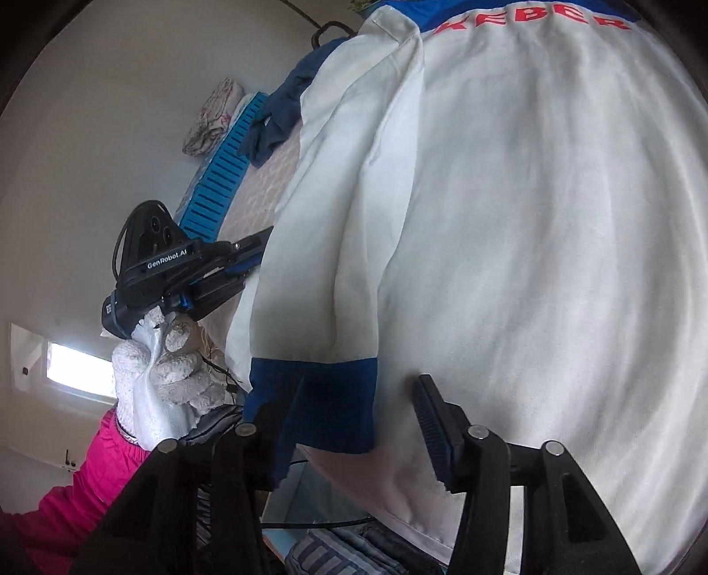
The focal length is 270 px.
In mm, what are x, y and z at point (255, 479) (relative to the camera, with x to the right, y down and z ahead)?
(-28, 49, 60)

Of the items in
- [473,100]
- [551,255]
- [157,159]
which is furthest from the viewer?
[157,159]

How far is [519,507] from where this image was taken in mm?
70

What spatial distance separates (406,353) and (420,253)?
58mm

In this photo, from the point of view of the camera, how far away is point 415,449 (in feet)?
0.400

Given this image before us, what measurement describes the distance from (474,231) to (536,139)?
0.282 feet

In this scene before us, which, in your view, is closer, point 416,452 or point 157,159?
point 416,452

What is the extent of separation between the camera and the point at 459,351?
11.7cm

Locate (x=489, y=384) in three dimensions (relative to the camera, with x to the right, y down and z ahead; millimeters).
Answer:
(56, 34, 102)

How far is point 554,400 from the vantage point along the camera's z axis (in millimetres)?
81

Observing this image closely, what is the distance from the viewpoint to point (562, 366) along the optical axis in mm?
88

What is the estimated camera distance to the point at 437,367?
0.400 feet

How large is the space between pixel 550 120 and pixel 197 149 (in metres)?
2.409

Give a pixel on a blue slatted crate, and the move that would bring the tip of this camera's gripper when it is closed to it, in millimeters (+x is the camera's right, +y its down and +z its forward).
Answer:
(225, 173), offset (-904, -942, 1421)

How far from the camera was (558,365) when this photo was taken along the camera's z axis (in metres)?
0.090

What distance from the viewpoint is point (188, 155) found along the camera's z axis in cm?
177.3

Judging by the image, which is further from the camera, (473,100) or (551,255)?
(473,100)

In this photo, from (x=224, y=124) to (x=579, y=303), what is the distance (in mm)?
2160

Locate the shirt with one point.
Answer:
(531, 220)
